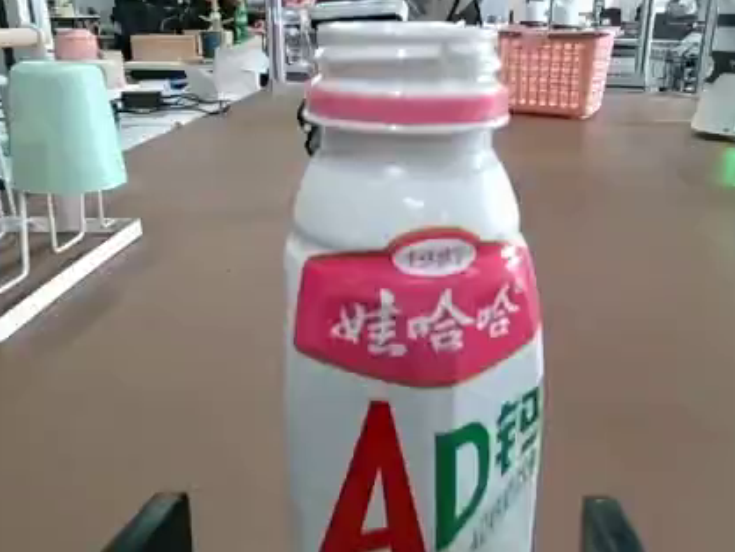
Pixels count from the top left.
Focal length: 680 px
**Question:** What is the depth value of the upright white bottle near (415, 382)?
**Answer:** Around 13.0 cm.

**Question:** Depth estimate for the spot at pixel (693, 213), please.
**Answer:** Somewhere near 71.3 cm.

**Question:** What's the z-distance of the spot at pixel (127, 384) from the camera?
**Answer:** The depth is 39.7 cm.

